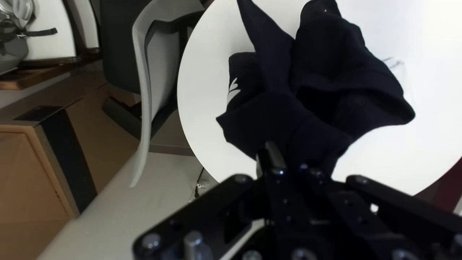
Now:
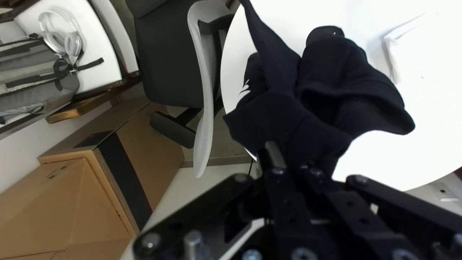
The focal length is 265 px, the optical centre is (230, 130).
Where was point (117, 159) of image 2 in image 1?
[62, 138]
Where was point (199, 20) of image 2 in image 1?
[155, 20]
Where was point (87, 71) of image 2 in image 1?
[37, 39]
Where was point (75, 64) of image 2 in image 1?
[24, 28]
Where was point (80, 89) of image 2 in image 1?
[28, 57]
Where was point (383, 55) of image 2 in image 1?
hidden
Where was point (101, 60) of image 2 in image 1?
[54, 30]
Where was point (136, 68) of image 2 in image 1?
[96, 45]
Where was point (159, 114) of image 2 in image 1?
[113, 101]
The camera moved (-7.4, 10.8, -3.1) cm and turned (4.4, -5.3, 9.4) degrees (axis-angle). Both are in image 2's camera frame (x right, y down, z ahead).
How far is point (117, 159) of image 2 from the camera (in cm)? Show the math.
In image 1: (62, 138)
Lens distortion: small
Without the rotation = (62, 138) rotated by (-4.4, 5.3, -9.4) degrees = (98, 182)
Parallax in y = 182 − 159 = 23 px
Pixels from centre = 182 − 130 = 52 px
Depth = (focal length × move down − pixels from centre × move ahead) / parallax = (265 × 10.8 − 52 × (-3.1)) / 23 = (2862 − (-161.2)) / 23 = 3023.2 / 23 = 131.4 cm
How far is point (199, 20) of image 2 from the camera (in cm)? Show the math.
In image 1: (155, 20)
Lens distortion: small
Without the rotation = (155, 20) rotated by (-4.4, 5.3, -9.4) degrees = (168, 56)
Parallax in y = 56 − 20 = 36 px
Pixels from centre = 56 − 130 = -74 px
Depth = (focal length × move down − pixels from centre × move ahead) / parallax = (265 × 10.8 − (-74) × (-3.1)) / 36 = (2862 − 229.4) / 36 = 2632.6 / 36 = 73.1 cm
